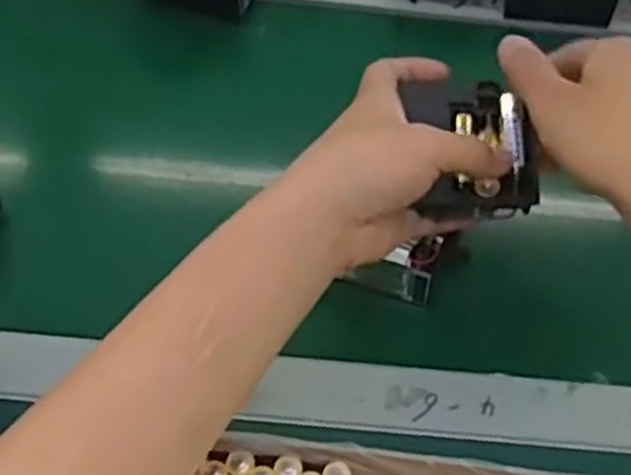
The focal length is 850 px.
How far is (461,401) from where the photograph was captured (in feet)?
1.629

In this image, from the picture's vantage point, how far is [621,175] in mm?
394

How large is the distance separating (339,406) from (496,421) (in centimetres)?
9.4

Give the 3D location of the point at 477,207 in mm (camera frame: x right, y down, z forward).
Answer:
(91, -17, 474)

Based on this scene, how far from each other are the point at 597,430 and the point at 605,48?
21.6cm

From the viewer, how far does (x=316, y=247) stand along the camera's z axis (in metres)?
0.402

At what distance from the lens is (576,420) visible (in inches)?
19.05

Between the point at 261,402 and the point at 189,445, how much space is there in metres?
0.131

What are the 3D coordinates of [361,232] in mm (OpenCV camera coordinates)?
(23, -2, 423)

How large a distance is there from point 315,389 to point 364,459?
78 millimetres

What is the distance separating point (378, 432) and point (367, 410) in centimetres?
1.4

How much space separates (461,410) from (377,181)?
16.5 cm

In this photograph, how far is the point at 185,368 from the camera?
1.216 ft

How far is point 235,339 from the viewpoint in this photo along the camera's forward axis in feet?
1.247

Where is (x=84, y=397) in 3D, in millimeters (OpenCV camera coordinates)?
(-95, 67, 360)

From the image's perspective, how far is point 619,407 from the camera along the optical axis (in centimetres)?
49.0

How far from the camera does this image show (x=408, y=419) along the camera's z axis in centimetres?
49.2

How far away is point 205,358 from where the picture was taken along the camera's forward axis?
1.224ft
